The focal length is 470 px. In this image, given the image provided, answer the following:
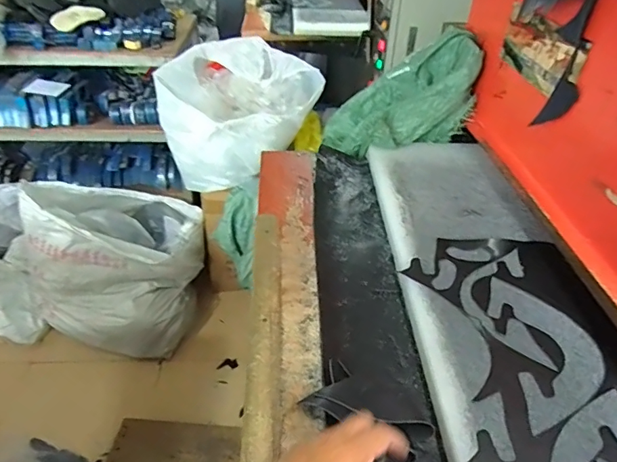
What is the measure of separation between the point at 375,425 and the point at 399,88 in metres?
0.895

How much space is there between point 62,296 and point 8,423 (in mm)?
472

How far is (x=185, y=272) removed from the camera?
1884 mm

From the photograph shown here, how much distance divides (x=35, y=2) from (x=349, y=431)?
1.828 meters

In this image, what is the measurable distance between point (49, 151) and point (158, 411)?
45.57 inches

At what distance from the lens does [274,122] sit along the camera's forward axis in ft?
5.340

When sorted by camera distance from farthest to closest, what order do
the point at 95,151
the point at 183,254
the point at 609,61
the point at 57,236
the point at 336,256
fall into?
the point at 95,151 → the point at 183,254 → the point at 57,236 → the point at 336,256 → the point at 609,61

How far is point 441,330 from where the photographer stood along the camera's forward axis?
652 mm

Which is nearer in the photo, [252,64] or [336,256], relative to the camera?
[336,256]

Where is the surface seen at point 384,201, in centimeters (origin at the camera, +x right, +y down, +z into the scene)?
(14.8, -5.8, 92.8)

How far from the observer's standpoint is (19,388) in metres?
1.676

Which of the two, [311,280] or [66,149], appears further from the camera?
[66,149]

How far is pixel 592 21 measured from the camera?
681mm

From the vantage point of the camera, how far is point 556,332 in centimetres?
65.4

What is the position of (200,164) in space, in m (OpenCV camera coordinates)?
(-0.383, -0.235, 1.696)

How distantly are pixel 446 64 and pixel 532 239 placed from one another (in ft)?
1.634

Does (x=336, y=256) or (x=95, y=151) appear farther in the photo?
(x=95, y=151)

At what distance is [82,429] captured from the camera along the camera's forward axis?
5.754 ft

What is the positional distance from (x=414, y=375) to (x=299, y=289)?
215 mm

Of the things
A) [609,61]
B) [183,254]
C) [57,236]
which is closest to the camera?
[609,61]

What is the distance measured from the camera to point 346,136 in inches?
46.03

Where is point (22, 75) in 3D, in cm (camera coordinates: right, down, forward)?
(-104.6, -56.9, 175.5)

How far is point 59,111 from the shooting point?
1801mm
